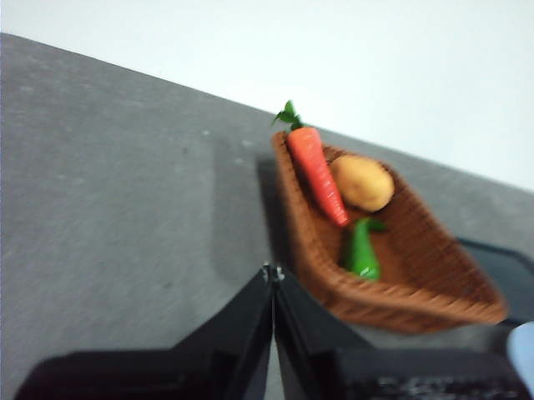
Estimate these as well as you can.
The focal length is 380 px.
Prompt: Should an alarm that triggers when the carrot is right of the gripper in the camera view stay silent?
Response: No

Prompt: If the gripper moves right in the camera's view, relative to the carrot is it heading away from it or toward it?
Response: Toward it

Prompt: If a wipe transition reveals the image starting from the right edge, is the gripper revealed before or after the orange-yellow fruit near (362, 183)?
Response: After

